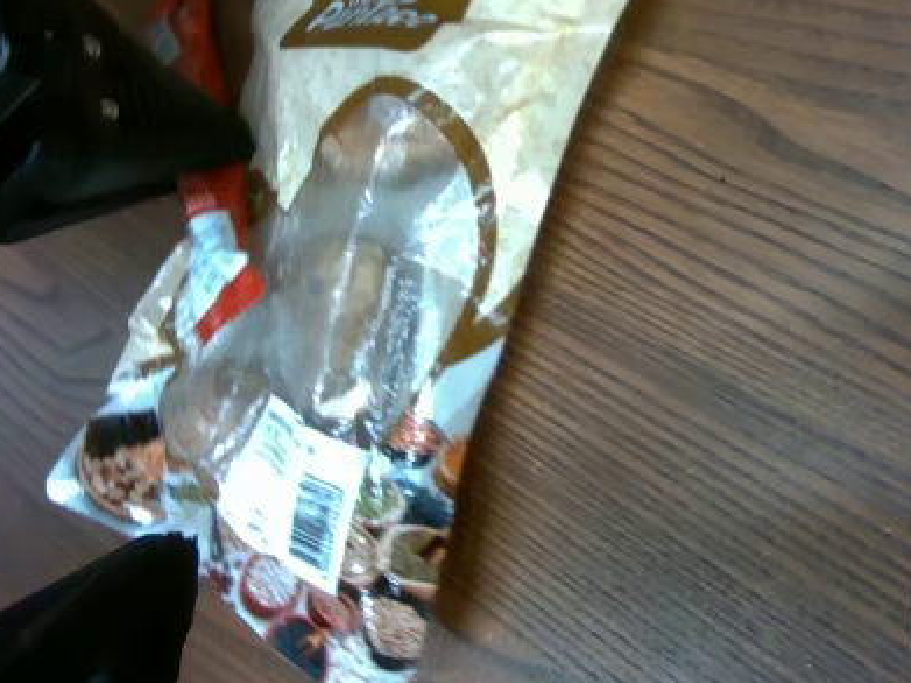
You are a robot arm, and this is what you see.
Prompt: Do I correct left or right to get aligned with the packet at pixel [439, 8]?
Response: left

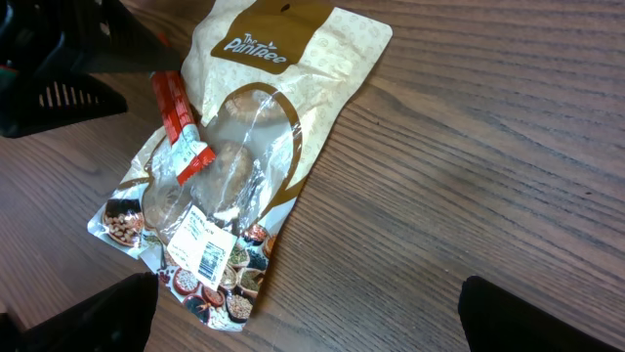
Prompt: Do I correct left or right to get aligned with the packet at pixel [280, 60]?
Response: left

